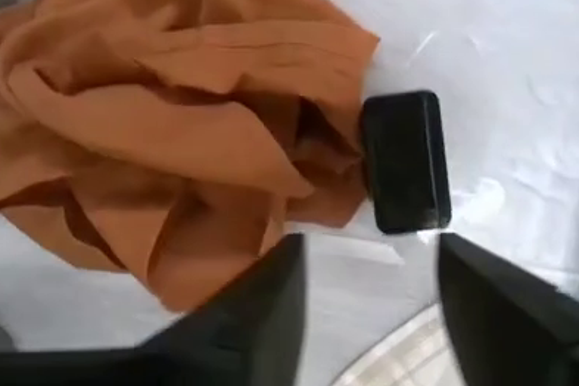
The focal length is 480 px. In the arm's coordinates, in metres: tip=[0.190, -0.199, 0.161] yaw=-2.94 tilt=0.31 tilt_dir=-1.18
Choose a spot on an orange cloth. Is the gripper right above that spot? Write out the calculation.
Orange cloth: at (170, 96)
Going straight down, the gripper lands at: (371, 205)
Gap right in the image ~ -0.096 m
Gap up in the image ~ 0.047 m
Image right, in the arm's axes = (cos(yaw), sin(yaw)) = (cos(-2.94), sin(-2.94)) = (-0.980, -0.200)
Image up, in the arm's axes = (-sin(yaw), cos(yaw)) = (0.200, -0.980)
Move = gap right * image right + gap up * image up = -0.096 * (-0.980, -0.200) + 0.047 * (0.200, -0.980) = (0.103, -0.027) m
Goal = tip + move = (0.190, -0.199) + (0.103, -0.027) = (0.293, -0.226) m
Length of the move = sqrt(0.103**2 + (-0.027)**2) = 0.106 m
Lined up (within 0.02 m)? 0.106 >= 0.02, so no
